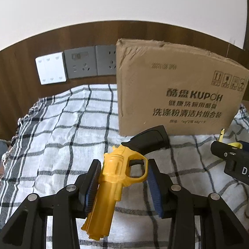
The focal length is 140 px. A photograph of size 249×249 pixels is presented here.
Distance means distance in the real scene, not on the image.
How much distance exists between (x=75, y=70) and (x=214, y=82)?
329 mm

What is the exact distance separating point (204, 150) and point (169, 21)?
13.83 inches

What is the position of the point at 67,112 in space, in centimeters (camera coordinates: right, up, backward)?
(-12.8, 2.7, -28.3)

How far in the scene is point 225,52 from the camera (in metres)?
0.300

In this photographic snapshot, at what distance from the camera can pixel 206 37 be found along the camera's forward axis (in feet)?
0.913

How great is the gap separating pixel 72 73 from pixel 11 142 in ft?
0.787

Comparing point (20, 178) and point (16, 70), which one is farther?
point (16, 70)

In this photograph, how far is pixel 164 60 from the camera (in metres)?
0.149

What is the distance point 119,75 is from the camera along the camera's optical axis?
166 millimetres

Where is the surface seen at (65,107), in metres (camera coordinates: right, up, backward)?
(-0.140, 0.041, -0.299)

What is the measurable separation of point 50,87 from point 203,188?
445 millimetres

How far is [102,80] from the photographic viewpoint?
360mm

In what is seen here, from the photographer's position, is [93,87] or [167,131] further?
[93,87]

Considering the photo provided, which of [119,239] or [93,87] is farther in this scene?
[93,87]

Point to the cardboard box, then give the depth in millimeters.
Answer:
(177, 89), 174 millimeters

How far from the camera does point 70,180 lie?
171 millimetres

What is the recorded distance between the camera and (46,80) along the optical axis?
332 millimetres

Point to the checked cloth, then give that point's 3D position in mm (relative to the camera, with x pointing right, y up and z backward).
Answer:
(63,133), at (-112, -16, -230)

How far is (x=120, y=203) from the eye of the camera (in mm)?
151

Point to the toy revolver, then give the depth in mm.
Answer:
(115, 183), 97 mm
